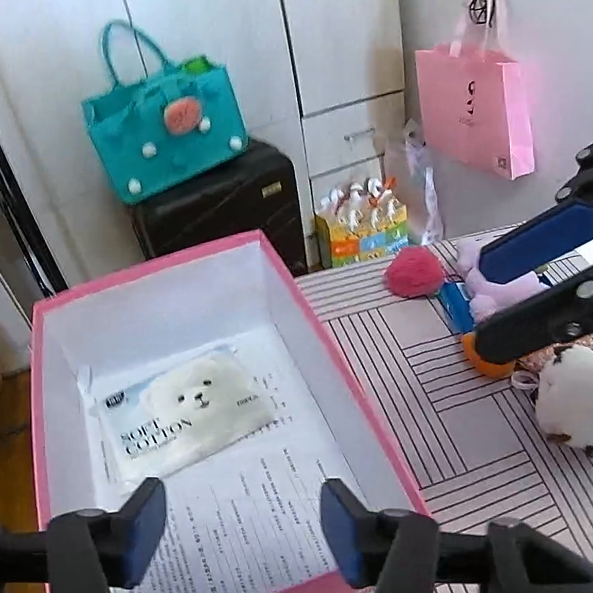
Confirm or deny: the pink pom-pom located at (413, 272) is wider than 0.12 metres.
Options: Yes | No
No

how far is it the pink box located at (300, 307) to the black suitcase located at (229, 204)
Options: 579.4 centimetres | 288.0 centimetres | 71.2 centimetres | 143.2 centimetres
71.2 centimetres

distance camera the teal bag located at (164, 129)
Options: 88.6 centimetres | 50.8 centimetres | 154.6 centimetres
88.6 centimetres

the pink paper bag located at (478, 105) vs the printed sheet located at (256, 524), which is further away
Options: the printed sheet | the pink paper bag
the pink paper bag

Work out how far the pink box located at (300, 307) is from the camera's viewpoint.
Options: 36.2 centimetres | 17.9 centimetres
36.2 centimetres

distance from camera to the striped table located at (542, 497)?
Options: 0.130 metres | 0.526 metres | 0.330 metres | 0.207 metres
0.330 metres

